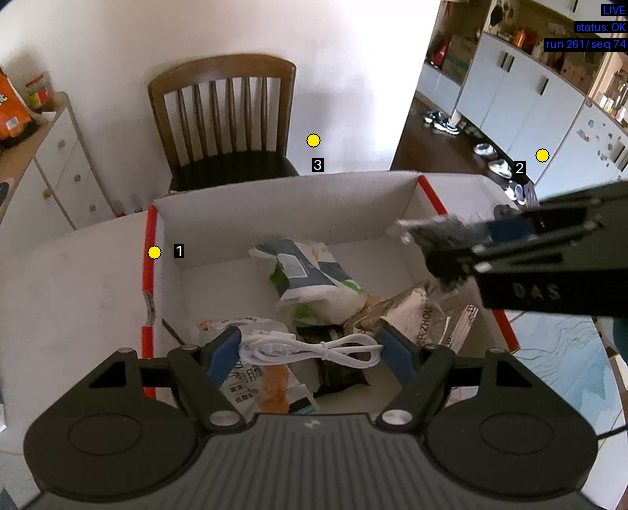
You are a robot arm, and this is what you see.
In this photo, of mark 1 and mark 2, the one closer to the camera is mark 1.
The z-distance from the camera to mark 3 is forty-four inches.
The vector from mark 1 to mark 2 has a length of eighty-nine inches.
